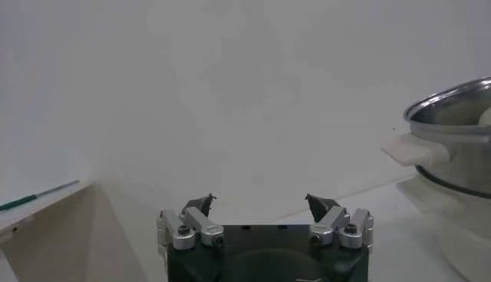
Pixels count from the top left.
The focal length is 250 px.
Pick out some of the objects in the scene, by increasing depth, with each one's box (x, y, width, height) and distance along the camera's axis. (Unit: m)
- silver metal pot: [382, 77, 109, 121]; 0.272 m
- green screwdriver: [0, 180, 80, 31]; 0.597 m

